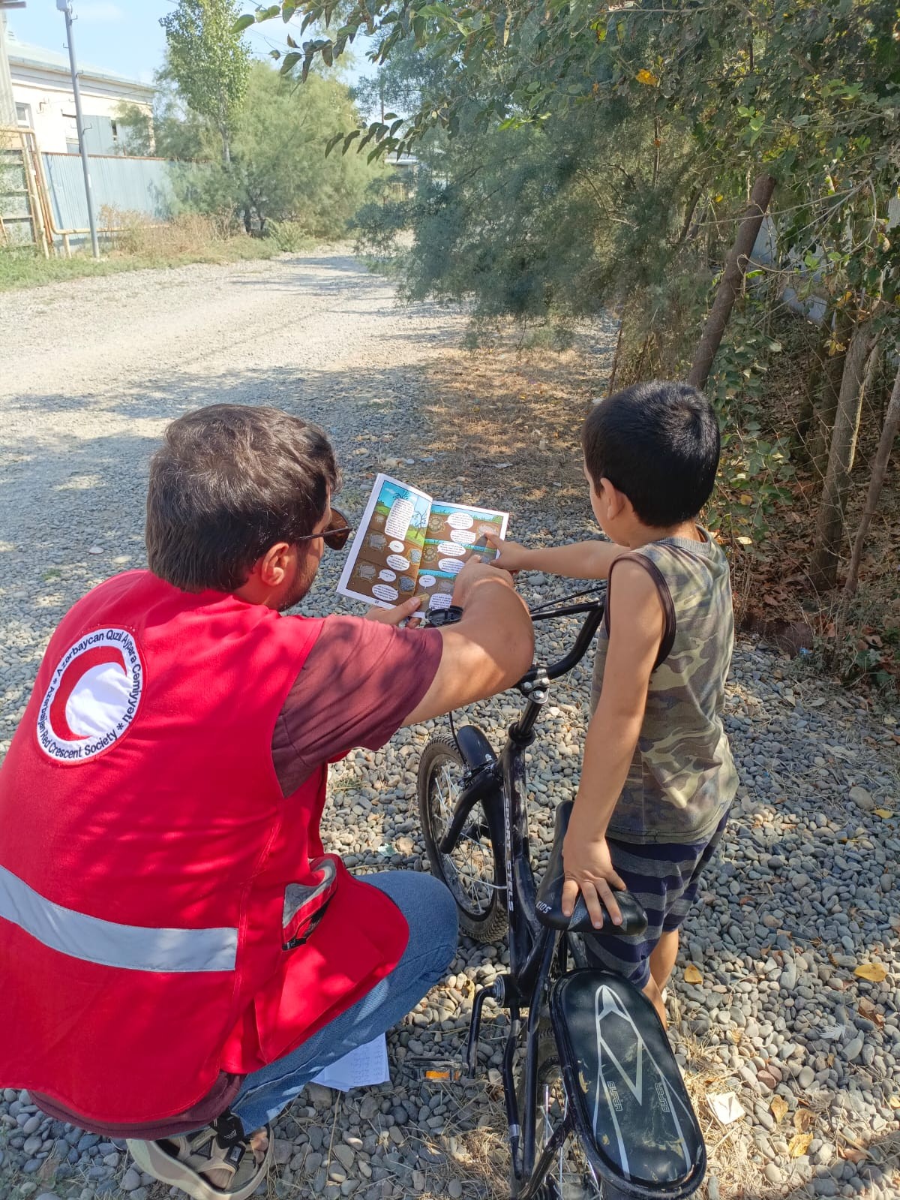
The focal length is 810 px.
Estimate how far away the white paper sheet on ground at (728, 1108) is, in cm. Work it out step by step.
Edge pixels: (714, 1093), (732, 1123)
Real size ≈ 9.6 cm
Apparent size = √((732 − 714)² + (1123 − 1093)²) = 35 px
Depth = focal length × real size / apparent size = 810 × 9.6 / 35 = 222.2 cm
